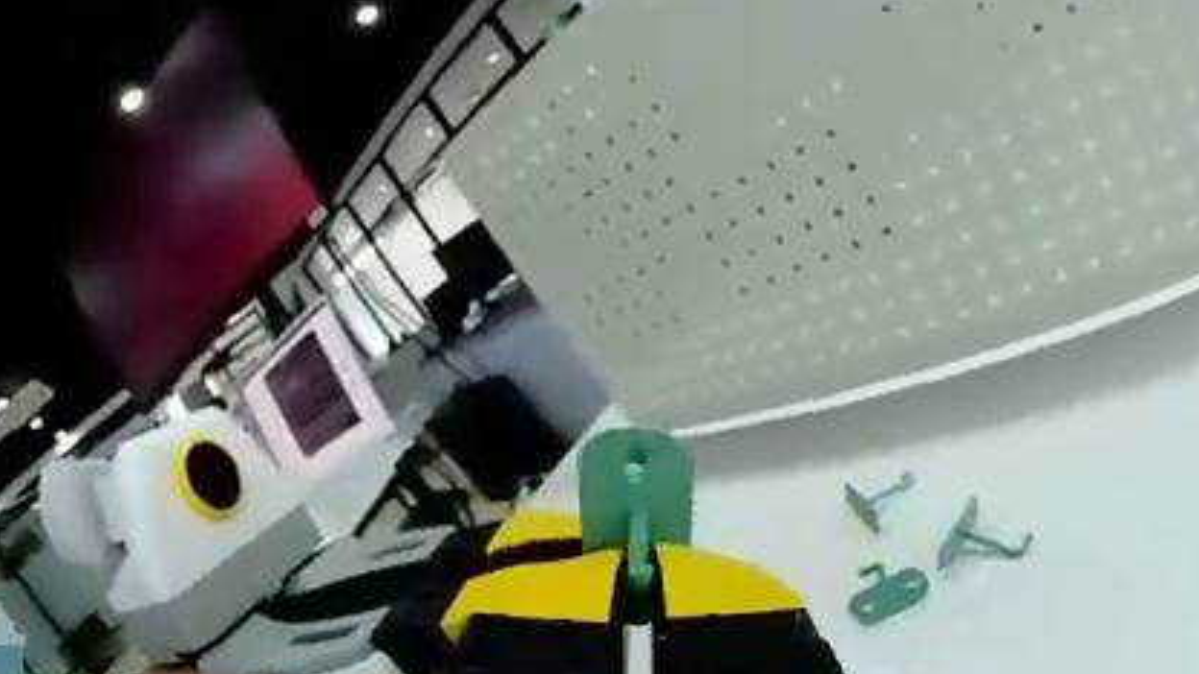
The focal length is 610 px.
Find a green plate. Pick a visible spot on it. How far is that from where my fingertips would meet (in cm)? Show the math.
Where the fingertips would meet: at (688, 514), depth ≈ 12.8 cm
Green plate: at (635, 488), depth ≈ 12.6 cm
Ahead = object depth − fingertip depth = 12.6 − 12.8 = -0.2 cm
Right of the fingertips ≈ -1.2 cm
Down from the fingertips ≈ -0.7 cm
Straight-line distance = √(ahead² + right² + down²) = √((-0.2)² + (-1.2)² + (-0.7)²) = 1.4 cm
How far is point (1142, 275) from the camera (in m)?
0.301
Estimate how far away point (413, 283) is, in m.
5.634
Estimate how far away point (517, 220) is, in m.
0.568
